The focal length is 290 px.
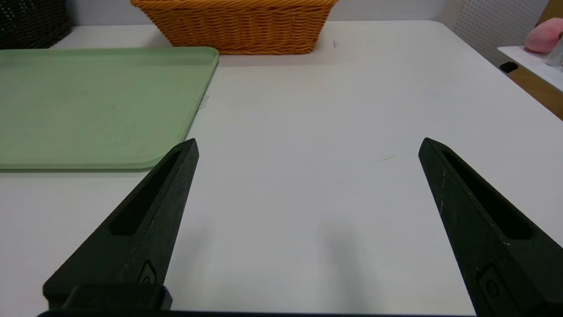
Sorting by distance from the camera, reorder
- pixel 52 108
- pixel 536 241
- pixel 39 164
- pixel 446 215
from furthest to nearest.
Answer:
pixel 52 108 > pixel 39 164 > pixel 446 215 > pixel 536 241

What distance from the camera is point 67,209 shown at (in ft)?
0.748

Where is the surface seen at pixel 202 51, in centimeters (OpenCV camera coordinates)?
(-12.2, -16.4, 44.7)

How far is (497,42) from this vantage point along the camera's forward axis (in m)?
1.302

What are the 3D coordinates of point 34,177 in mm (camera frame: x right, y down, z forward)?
(-222, 17, 258)

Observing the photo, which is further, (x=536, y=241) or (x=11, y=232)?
(x=11, y=232)

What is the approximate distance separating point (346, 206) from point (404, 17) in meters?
0.513

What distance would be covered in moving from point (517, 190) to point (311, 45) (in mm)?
327

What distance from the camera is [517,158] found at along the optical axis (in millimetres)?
261

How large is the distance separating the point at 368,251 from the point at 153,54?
43.4 cm

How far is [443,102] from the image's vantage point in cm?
34.1

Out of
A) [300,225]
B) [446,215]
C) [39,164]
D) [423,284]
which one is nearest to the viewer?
[446,215]

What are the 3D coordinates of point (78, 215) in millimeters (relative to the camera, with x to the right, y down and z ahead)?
(-158, 44, 224)

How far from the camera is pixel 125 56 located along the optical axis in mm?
457

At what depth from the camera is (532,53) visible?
105.0 cm

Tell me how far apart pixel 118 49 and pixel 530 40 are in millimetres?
1315

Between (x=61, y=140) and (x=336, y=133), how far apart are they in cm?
28.3

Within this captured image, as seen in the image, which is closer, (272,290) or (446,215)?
(446,215)

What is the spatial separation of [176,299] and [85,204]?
0.122 meters

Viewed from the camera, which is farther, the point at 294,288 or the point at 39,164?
the point at 39,164

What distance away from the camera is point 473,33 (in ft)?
4.228

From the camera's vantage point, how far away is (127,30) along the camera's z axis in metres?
0.571

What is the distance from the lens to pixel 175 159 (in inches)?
4.36
